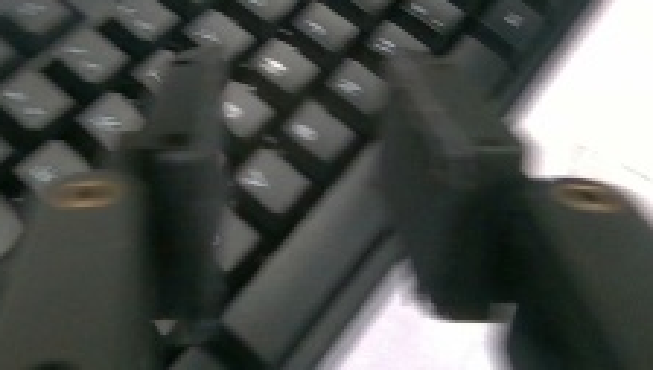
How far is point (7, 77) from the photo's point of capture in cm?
15.3

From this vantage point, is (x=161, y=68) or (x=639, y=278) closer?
(x=639, y=278)

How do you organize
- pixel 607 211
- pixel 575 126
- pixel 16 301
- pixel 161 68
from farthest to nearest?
pixel 575 126 → pixel 161 68 → pixel 607 211 → pixel 16 301

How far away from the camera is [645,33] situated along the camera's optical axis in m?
0.228

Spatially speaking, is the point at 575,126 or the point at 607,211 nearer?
the point at 607,211

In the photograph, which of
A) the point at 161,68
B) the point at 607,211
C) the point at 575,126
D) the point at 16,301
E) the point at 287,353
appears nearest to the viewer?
the point at 16,301

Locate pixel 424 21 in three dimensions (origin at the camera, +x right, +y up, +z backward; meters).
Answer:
(0.028, 0.047, -0.185)

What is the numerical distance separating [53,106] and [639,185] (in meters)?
0.167

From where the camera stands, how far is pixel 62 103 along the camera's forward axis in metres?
0.149

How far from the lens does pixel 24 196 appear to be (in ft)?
0.458

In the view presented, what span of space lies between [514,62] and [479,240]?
0.114 m

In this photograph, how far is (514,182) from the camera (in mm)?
86

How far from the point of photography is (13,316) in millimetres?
58

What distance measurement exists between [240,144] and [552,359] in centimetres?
9.8

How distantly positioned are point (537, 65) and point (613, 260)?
0.133 metres

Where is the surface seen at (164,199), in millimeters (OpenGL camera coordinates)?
(-22, -2, -83)

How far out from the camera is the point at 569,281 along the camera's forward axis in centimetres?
7.0

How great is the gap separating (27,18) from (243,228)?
0.266 ft

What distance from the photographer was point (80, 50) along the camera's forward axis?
157 mm

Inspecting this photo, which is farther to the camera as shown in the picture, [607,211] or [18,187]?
[18,187]

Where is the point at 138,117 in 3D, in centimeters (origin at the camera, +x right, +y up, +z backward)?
(-4.6, 1.6, -15.1)

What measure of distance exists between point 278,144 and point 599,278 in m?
0.101

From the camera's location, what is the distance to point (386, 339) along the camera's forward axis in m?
0.160
